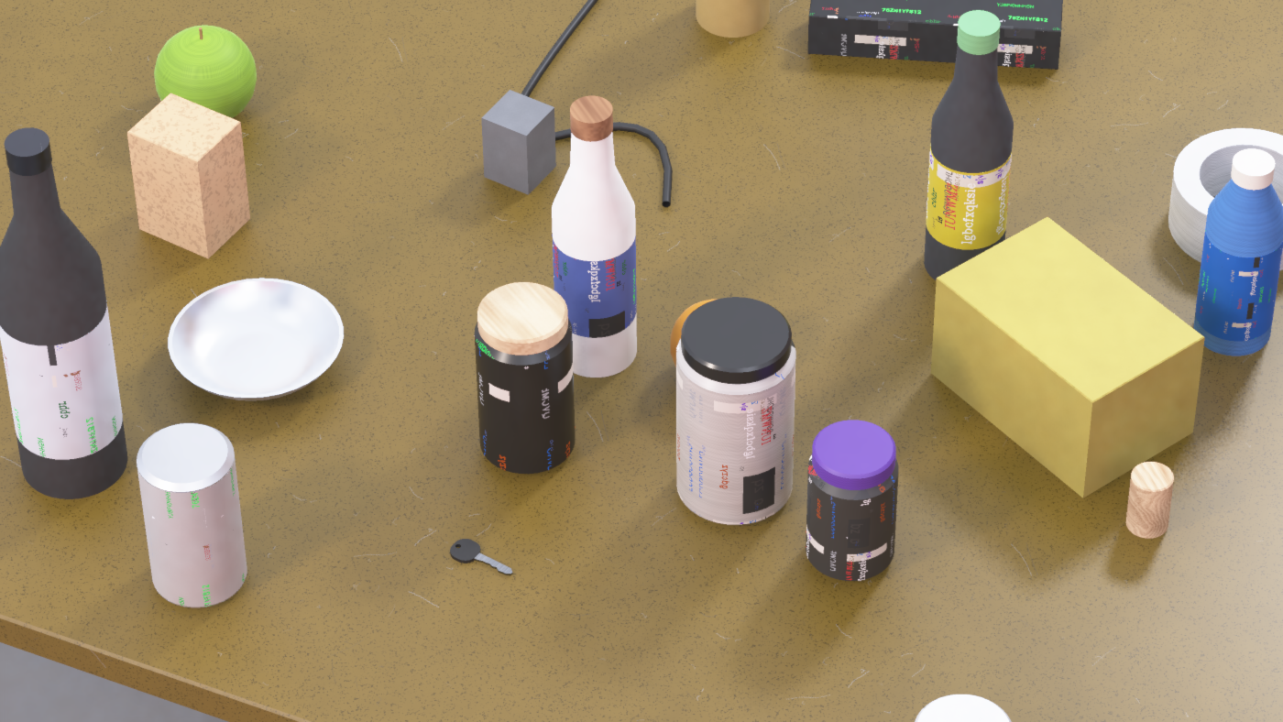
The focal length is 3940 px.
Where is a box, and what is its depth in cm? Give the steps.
Position in the image: (189, 175)
Endpoints: (180, 97), (196, 253)
Size in the image = √((196 - 180)² + (253 - 97)²) = 157 px
True size ≈ 11.9 cm
Depth = focal length × true size / size in the image = 3940 × 11.9 / 157 = 298.6 cm
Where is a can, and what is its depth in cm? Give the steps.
Position in the image: (191, 515)
Endpoints: (181, 423), (202, 606)
Size in the image = √((202 - 181)² + (606 - 423)²) = 184 px
True size ≈ 13.2 cm
Depth = focal length × true size / size in the image = 3940 × 13.2 / 184 = 282.7 cm
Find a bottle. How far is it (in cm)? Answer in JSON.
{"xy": [1241, 259], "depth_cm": 284.0}
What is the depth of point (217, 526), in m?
2.68
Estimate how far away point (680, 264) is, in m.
2.98
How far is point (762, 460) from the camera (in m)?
2.74
